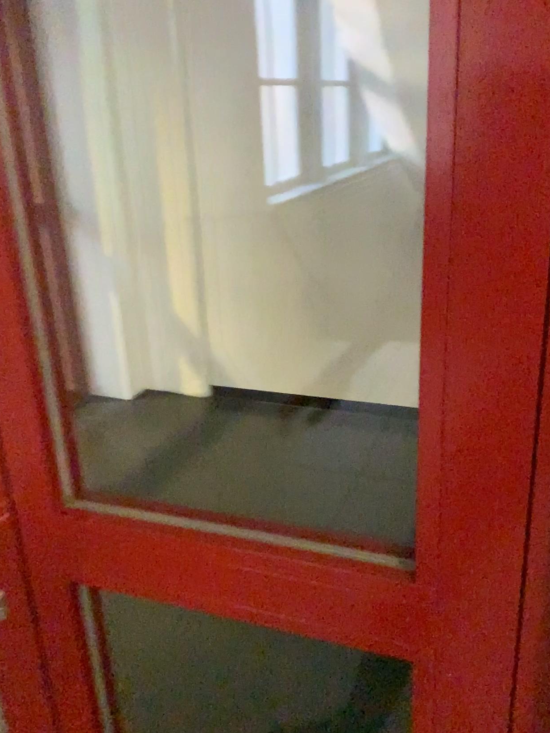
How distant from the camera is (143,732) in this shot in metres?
1.83

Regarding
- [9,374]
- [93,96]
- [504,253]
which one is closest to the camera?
[504,253]

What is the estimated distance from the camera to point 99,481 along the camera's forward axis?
123 inches

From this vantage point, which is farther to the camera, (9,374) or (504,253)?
(9,374)

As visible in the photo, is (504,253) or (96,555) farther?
(96,555)

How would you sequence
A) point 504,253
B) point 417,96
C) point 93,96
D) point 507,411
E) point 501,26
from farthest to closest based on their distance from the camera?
point 93,96 → point 417,96 → point 507,411 → point 504,253 → point 501,26

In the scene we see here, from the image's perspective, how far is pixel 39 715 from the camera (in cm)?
94

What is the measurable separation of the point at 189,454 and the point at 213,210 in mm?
1236

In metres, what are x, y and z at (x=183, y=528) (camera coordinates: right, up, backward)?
(-0.10, -0.17, -0.76)

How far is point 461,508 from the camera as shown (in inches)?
23.9

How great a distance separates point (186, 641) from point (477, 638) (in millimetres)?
1679

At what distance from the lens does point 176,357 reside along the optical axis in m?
3.96

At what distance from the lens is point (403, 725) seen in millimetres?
1813

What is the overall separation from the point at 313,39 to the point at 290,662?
253 centimetres

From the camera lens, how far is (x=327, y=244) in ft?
11.3

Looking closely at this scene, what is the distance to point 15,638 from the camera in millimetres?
921

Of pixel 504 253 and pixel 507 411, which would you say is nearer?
pixel 504 253

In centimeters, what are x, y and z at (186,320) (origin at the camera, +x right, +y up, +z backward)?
(-48, 25, -385)

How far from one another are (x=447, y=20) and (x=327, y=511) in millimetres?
2407

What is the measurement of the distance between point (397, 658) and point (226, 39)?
315 cm

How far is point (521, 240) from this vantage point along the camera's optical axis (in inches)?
20.3

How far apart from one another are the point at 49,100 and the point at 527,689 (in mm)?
3483

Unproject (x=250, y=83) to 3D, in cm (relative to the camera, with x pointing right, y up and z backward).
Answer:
(-11, 131, -330)
